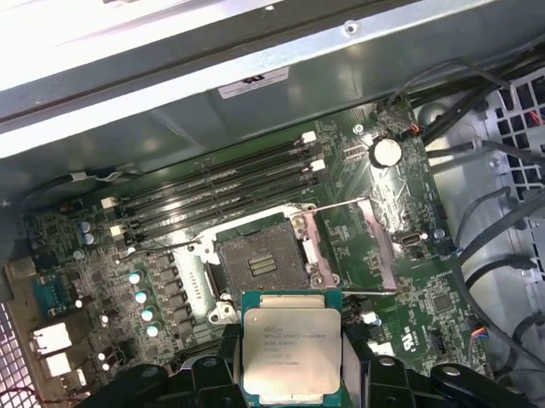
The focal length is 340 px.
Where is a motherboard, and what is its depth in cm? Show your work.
Pixel: (324, 203)
Endpoints: (89, 323), (448, 231)
Apparent size = √((448 − 89)² + (323 − 231)²) = 371 px
Actual size ≈ 28.2 cm
Depth = focal length × actual size / apparent size = 340 × 28.2 / 371 = 25.8 cm
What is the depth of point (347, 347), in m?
0.14
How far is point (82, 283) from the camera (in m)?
0.25
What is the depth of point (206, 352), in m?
0.25
